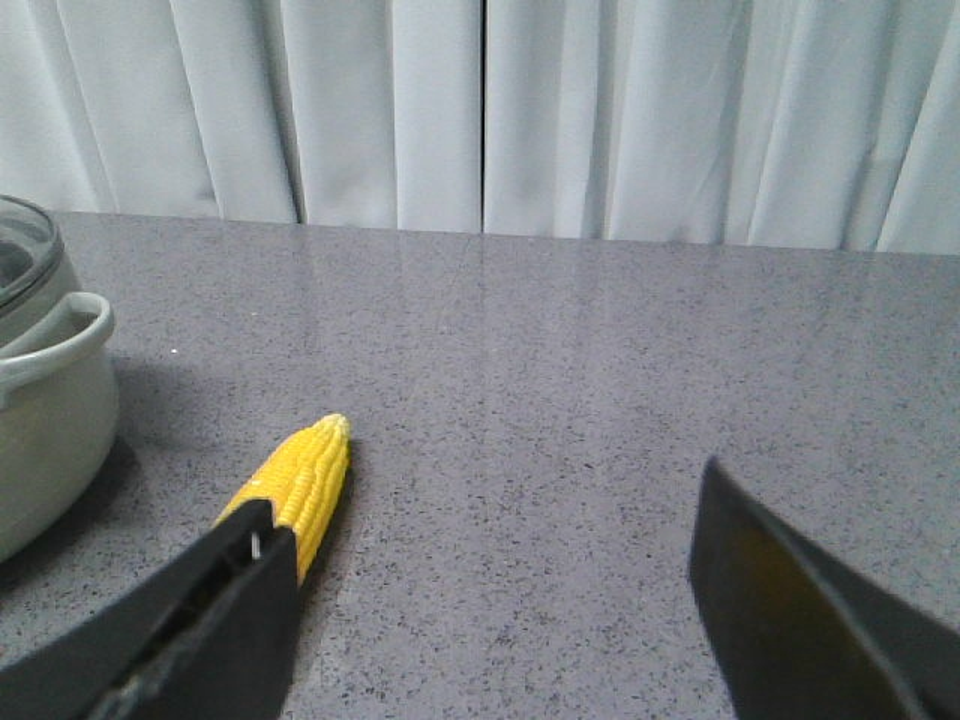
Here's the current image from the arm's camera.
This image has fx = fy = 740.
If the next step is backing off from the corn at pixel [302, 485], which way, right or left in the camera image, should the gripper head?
Right

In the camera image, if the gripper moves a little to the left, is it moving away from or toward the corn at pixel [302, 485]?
Toward

